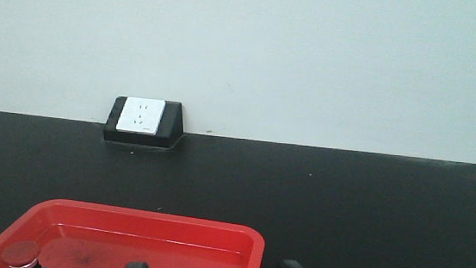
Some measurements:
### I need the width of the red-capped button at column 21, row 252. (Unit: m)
0.038 m.

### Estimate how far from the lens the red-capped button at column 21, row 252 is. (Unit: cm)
44.6 cm.

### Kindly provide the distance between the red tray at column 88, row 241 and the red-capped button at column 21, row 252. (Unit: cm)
14.5 cm.

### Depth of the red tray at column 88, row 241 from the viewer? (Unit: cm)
58.8 cm.

